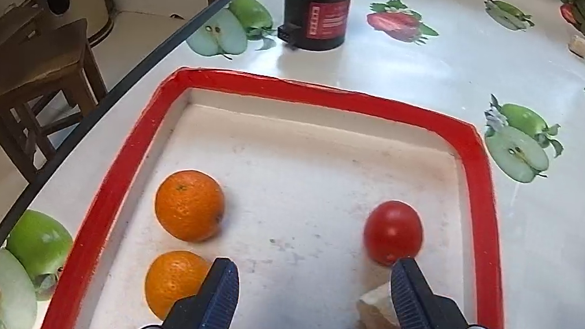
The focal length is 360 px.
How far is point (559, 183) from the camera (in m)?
0.23
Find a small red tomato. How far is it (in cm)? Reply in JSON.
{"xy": [394, 226], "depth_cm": 16.8}
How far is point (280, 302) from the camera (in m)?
0.17
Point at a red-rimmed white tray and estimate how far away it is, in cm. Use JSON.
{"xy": [301, 158], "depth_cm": 21.8}
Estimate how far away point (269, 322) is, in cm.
16.0
